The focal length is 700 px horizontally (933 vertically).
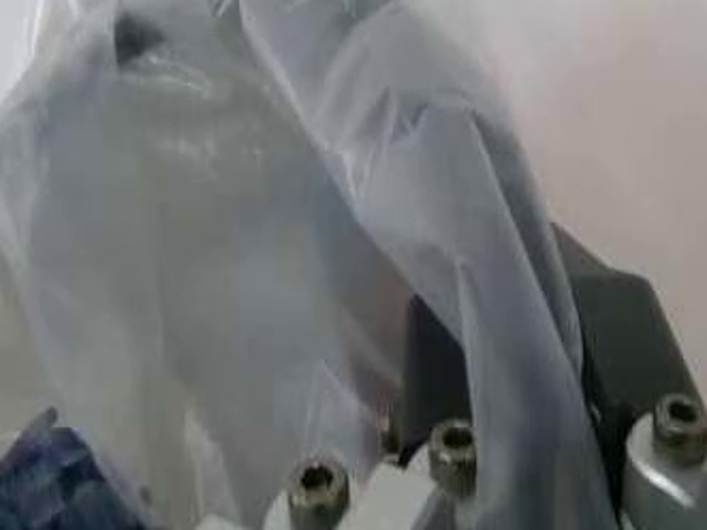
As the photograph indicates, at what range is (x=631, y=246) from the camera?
39.3 centimetres

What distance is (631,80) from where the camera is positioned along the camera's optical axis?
1.212 ft

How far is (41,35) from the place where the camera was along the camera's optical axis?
0.44 metres

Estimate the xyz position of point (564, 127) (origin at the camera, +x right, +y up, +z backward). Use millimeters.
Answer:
(121, 59, -384)

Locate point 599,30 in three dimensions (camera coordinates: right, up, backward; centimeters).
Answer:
(13.5, 9.7, -36.7)

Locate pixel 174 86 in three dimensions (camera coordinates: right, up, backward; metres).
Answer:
(-0.040, 0.030, -0.163)

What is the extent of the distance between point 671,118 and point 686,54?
27 millimetres

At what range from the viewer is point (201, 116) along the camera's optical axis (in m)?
0.16

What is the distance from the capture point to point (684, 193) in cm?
37.7

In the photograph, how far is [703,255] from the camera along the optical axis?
0.38 m

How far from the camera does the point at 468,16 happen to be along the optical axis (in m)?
0.37

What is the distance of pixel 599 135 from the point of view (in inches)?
15.00

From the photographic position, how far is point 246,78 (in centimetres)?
15.3
